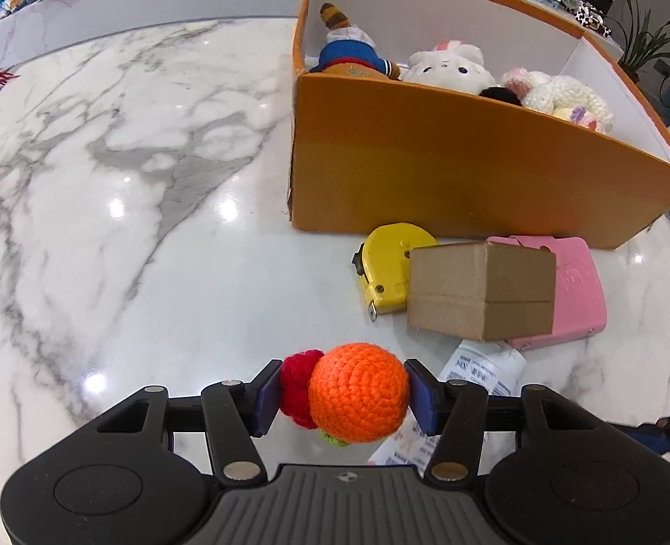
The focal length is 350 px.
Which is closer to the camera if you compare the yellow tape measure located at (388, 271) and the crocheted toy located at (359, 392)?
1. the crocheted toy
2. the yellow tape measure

1.

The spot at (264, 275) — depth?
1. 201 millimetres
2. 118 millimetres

1.

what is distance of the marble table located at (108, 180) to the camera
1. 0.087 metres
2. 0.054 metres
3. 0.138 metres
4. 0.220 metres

4.

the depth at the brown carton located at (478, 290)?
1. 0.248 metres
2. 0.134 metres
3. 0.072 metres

2.

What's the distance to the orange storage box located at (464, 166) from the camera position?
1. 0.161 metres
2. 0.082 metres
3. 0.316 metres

1.

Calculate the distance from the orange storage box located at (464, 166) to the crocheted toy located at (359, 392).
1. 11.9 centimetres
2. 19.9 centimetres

1.

